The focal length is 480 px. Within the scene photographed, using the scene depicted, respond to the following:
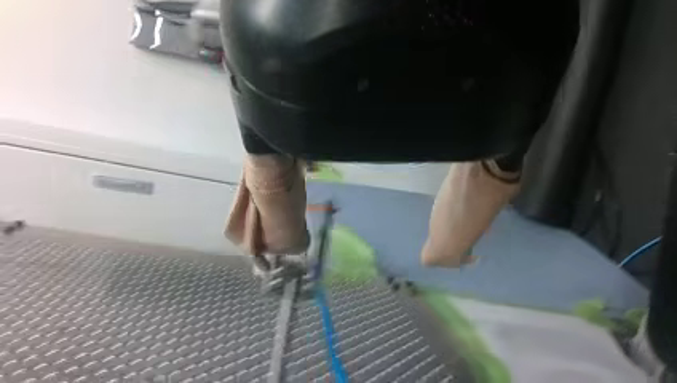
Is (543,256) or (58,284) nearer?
(58,284)

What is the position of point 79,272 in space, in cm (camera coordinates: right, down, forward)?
(-28.5, 7.0, 52.4)

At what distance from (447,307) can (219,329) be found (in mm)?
326

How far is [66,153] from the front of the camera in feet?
3.411

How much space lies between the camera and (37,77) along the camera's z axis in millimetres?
1206

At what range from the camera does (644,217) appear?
3.268 feet

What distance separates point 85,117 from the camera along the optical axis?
124.6 cm

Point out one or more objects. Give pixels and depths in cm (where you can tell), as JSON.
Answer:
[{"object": "post", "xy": [281, 276], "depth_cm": 28.8}, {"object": "blue cable", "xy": [328, 342]}]

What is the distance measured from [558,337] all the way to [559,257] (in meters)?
0.402

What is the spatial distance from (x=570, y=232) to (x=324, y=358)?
94.3 centimetres

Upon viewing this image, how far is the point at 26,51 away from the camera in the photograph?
1189mm

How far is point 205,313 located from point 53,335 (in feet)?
0.441

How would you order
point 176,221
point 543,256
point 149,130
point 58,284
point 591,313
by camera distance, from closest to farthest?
point 58,284 < point 591,313 < point 543,256 < point 176,221 < point 149,130

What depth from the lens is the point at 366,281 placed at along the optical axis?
68.9 centimetres

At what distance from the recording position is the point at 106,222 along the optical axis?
1.060m

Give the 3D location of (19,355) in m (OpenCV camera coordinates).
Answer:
(-0.236, 0.108, 0.353)

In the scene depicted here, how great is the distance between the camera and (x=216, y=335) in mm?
445

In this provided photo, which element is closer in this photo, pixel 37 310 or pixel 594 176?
pixel 37 310
